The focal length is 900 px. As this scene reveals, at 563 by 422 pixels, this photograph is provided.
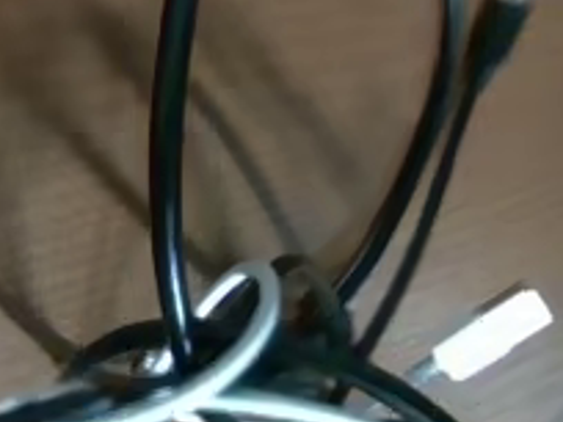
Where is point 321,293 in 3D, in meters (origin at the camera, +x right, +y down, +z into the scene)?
(0.010, 0.022, 0.241)

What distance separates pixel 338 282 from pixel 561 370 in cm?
15.5

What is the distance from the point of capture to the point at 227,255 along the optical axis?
219 millimetres

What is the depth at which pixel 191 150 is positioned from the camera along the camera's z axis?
0.661 ft

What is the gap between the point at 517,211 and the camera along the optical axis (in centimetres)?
30.7

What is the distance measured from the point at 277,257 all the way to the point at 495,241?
0.100 metres

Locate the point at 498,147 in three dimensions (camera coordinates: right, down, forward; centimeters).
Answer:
(6.3, -1.8, 28.8)

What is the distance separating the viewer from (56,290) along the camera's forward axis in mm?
186

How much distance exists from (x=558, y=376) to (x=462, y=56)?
0.534 ft

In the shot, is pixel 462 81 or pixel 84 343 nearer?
pixel 84 343

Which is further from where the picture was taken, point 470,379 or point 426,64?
point 470,379

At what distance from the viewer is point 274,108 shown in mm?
217

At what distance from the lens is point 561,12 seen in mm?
289

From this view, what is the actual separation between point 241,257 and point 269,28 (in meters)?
0.055

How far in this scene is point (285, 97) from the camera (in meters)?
0.218

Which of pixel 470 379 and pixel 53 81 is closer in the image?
pixel 53 81

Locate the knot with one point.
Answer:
(208,354)

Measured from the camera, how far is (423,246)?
0.276m
